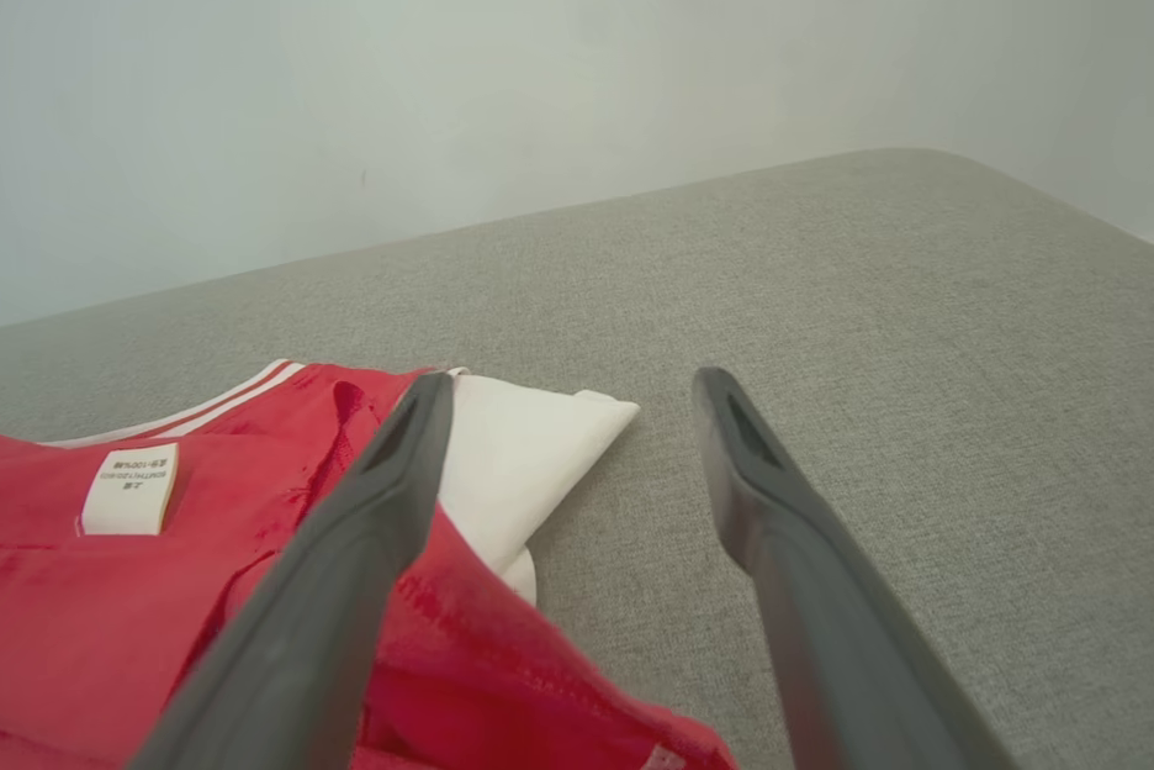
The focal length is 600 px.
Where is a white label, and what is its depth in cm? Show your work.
Pixel: (130, 490)
Edge pixels: (128, 533), (130, 449)
Apparent size = √((130 - 128)² + (533 - 449)²) = 84 px
True size ≈ 2.8 cm
Distance from the camera = focal length × true size / apparent size = 600 × 2.8 / 84 = 20.0 cm
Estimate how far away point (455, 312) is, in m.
0.32
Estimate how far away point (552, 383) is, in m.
0.26
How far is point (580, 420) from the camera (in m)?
0.21
